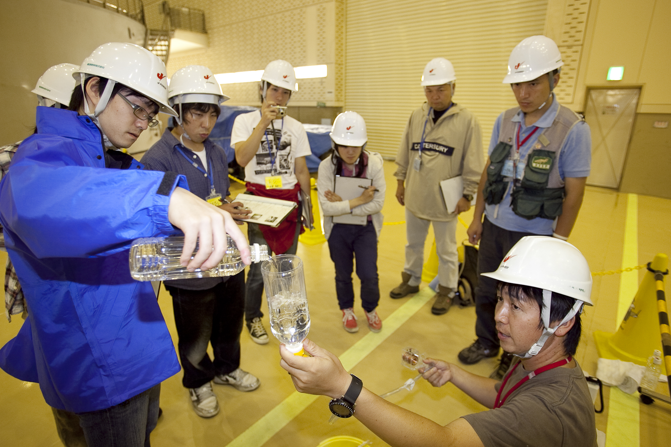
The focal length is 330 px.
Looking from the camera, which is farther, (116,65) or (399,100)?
(399,100)

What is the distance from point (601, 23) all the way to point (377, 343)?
9.92 meters

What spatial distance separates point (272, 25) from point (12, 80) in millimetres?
10679

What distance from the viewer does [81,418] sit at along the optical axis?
1.42 meters

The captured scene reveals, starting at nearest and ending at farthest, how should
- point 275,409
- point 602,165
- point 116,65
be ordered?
point 116,65 < point 275,409 < point 602,165

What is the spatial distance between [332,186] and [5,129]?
8.70m

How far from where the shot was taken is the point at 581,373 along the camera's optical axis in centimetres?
140

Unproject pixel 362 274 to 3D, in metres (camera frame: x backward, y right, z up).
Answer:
(-3.40, 0.29, -0.52)

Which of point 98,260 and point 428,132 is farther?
point 428,132

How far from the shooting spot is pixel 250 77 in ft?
57.1

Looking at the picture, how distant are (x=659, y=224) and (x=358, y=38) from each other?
1129cm

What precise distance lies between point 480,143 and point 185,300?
312 centimetres

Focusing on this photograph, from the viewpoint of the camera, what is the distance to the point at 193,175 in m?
2.38

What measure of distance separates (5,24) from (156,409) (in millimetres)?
9851

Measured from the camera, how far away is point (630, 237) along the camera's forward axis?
19.3 feet

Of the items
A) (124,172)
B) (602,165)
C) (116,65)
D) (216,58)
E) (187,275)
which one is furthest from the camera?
(216,58)

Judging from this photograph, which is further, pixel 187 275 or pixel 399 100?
pixel 399 100

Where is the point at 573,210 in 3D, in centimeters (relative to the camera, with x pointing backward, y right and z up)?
(-257, 187, 10)

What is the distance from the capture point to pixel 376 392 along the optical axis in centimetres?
275

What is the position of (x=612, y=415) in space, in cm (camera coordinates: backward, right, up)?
(-254, 214, -149)

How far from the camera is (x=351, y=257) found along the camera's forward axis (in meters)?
3.46

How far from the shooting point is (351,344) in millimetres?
3331

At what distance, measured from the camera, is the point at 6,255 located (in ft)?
19.0
